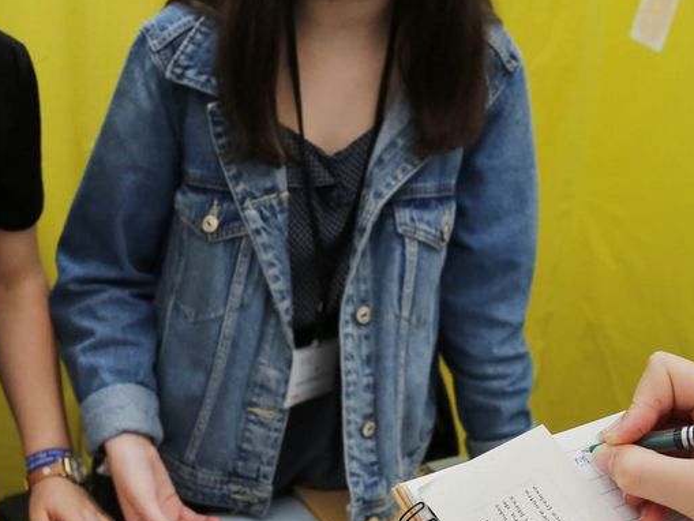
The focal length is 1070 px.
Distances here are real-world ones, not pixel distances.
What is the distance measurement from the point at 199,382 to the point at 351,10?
550 mm

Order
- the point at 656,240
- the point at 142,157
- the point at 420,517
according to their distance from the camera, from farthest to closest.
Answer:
the point at 656,240
the point at 142,157
the point at 420,517

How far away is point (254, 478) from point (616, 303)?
61.2 inches

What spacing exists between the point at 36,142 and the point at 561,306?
5.92 feet

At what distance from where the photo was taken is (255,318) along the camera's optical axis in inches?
56.1

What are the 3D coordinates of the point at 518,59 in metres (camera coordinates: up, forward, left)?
(0.27, 1.51, -0.23)

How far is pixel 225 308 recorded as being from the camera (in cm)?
143

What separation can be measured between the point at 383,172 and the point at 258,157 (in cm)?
17

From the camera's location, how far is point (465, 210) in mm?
1535

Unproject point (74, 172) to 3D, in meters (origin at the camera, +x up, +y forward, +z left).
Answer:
(0.18, 2.09, 0.54)

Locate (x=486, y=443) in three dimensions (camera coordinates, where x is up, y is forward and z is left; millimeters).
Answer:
(-273, 1620, -204)

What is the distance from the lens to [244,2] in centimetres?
140

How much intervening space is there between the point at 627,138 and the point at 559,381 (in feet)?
2.19

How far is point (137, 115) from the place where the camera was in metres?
1.40

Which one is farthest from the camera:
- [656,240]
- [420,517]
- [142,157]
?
[656,240]

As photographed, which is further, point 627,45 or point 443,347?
point 627,45

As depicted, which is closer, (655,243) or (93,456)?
(93,456)

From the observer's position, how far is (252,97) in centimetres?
138

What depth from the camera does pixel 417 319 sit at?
1.49 m

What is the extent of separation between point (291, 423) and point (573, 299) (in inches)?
59.7

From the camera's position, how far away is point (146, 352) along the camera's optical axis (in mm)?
1456

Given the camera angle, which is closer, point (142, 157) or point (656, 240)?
point (142, 157)

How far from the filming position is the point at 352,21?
58.8 inches
